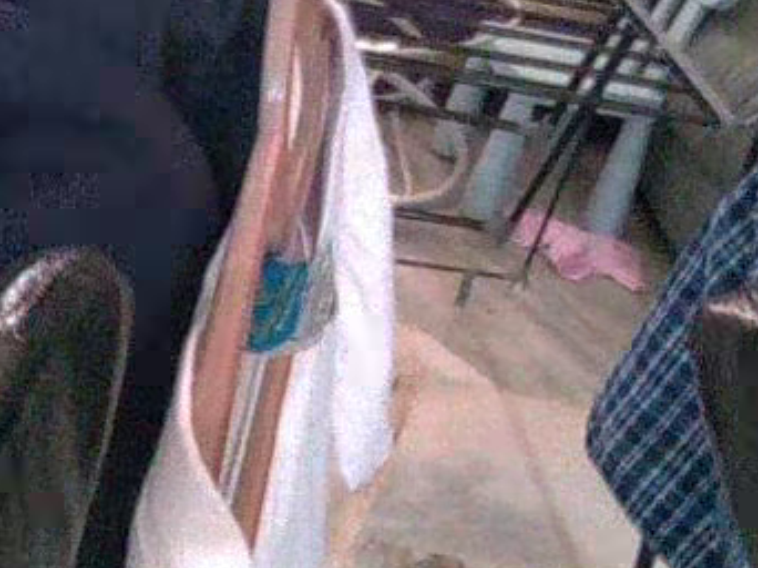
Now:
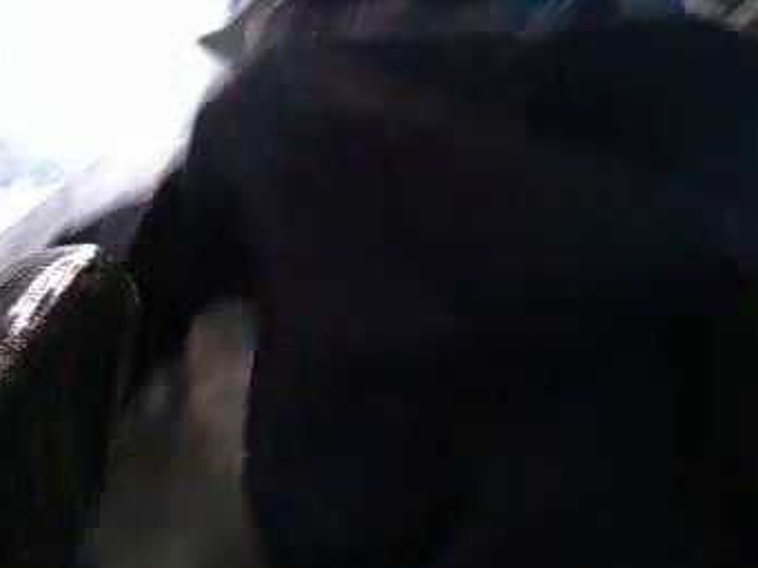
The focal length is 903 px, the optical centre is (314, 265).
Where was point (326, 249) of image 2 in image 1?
out of view
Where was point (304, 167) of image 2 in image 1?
out of view
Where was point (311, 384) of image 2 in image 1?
out of view
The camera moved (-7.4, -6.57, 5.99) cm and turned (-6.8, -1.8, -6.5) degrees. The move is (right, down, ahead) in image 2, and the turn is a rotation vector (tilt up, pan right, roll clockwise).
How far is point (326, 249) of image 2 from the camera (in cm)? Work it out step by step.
In image 1: out of view, so can't triangulate
Depth: about 9.3 cm
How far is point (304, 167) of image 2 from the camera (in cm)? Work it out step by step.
In image 1: out of view, so can't triangulate
Depth: about 9.3 cm
